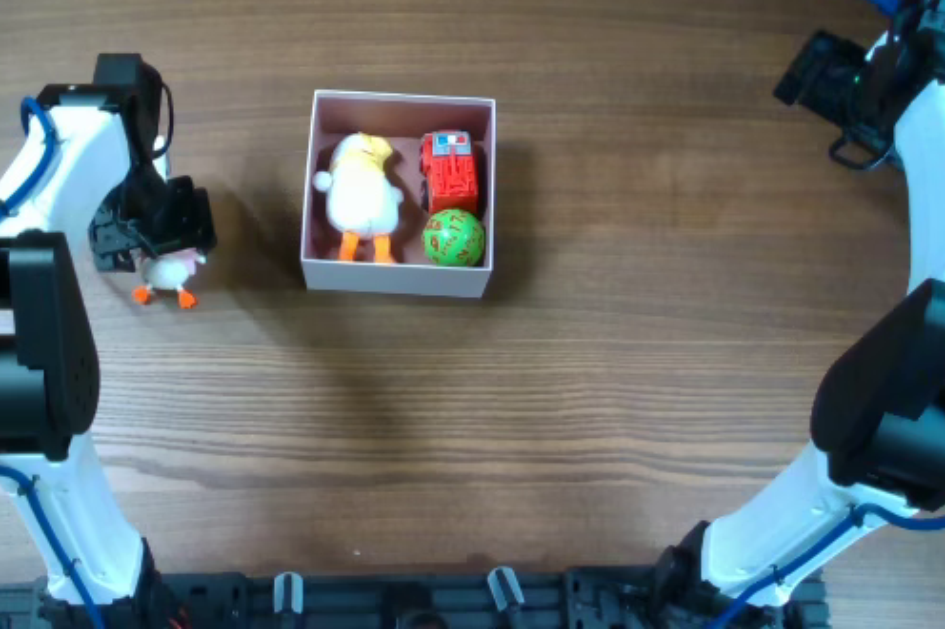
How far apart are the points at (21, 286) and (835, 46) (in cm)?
69.9
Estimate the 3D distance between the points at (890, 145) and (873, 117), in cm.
8.6
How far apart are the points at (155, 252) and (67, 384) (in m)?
0.351
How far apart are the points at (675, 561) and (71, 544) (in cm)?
46.9
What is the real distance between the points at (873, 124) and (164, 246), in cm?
62.3
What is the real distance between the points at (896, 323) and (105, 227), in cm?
65.3
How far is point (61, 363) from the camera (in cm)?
49.6
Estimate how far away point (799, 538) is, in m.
0.585
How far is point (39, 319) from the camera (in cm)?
49.2
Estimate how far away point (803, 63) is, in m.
0.775
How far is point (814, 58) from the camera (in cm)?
77.2
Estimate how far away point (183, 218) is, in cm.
83.3
